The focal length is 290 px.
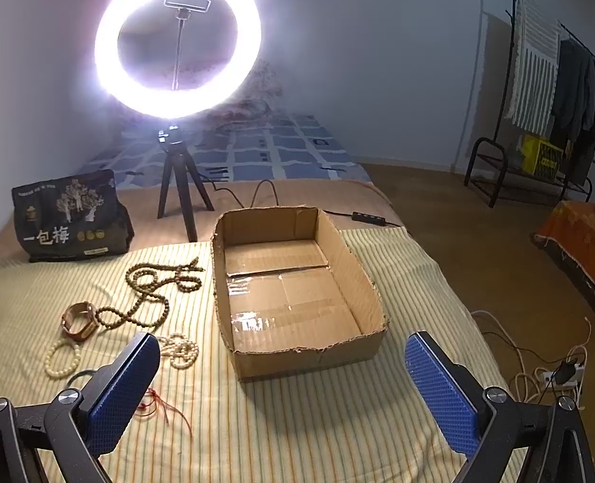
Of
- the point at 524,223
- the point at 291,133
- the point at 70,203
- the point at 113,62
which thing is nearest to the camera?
the point at 113,62

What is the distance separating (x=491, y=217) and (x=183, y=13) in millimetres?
1734

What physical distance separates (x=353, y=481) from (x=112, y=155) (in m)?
1.195

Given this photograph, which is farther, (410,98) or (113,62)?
(410,98)

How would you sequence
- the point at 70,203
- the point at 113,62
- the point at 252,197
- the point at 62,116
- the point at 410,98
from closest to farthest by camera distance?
the point at 113,62
the point at 70,203
the point at 252,197
the point at 62,116
the point at 410,98

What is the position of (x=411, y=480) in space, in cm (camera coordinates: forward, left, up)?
(19.3, -11.4, -22.7)

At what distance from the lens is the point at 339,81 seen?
156.0 centimetres

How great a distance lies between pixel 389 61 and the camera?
4.899 ft

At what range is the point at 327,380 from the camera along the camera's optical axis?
0.961ft

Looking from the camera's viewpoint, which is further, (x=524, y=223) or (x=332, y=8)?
(x=524, y=223)

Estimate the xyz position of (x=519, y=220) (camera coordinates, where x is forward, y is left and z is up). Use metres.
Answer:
(1.452, -1.409, 0.141)

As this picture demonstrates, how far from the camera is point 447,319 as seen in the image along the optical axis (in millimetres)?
372

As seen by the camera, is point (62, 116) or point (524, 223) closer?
point (62, 116)

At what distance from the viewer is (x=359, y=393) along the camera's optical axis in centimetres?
27.9

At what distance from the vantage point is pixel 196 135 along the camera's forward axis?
3.627ft

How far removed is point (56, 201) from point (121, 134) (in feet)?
2.948

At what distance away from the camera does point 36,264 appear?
1.231ft

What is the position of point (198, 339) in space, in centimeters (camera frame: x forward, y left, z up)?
(32.0, 11.8, -11.7)

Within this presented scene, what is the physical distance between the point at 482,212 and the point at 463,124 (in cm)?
74.0

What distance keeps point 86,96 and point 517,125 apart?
2.299 m

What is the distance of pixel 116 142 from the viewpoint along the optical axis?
3.500 ft

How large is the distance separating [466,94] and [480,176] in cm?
66.7

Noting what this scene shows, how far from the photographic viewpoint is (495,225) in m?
1.357
